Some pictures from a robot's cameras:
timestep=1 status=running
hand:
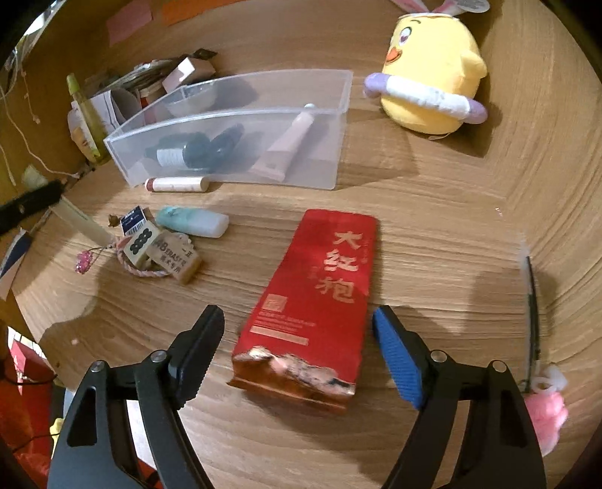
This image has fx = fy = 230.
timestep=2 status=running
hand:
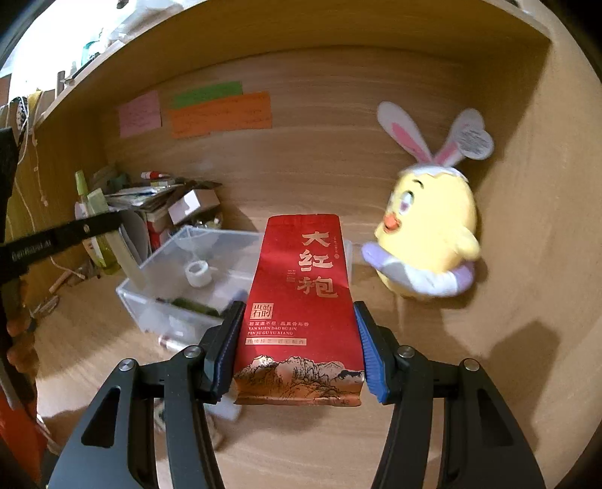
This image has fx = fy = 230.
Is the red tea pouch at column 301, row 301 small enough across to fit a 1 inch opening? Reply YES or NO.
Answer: NO
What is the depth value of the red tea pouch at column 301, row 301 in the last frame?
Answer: 4.4 inches or so.
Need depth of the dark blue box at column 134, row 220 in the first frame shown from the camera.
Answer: 7.3 inches from the camera.
